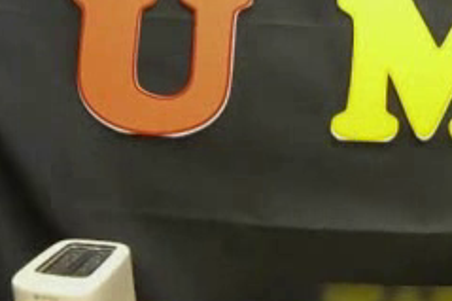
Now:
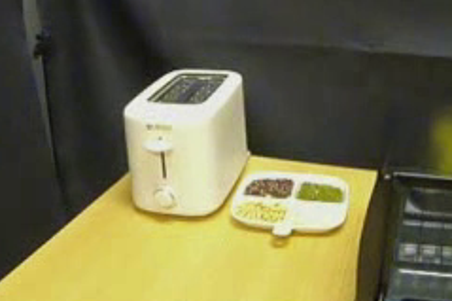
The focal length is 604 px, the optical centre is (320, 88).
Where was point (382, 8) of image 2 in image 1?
[270, 183]
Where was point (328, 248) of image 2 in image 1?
out of view
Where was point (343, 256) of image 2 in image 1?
out of view
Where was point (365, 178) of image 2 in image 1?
out of view
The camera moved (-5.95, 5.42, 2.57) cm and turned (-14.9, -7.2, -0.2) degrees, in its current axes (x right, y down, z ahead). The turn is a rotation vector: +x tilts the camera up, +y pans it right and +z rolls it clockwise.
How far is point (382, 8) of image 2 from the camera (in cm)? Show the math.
Match in image 1: (270, 183)
Lens distortion: too large to triangulate
Estimated depth ≈ 90.6 cm
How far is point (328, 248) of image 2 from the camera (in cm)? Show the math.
Match in image 1: out of view, so can't triangulate
Estimated depth ≈ 65.0 cm
